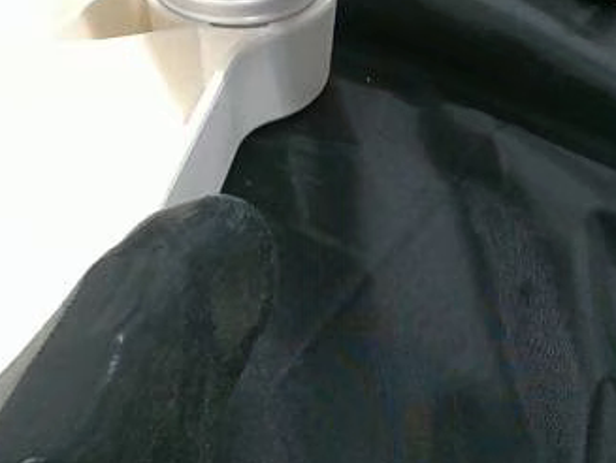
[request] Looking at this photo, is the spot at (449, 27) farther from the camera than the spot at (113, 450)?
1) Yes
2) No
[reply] 1
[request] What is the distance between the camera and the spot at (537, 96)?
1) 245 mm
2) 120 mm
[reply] 1
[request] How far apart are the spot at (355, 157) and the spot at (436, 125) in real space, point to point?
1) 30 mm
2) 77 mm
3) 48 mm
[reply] 1
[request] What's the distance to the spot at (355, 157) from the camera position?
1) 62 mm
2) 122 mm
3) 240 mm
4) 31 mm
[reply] 3
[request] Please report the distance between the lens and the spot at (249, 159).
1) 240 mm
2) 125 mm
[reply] 1
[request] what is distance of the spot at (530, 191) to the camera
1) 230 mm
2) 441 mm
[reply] 1
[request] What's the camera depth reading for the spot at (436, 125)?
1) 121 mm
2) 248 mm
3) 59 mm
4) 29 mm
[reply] 2
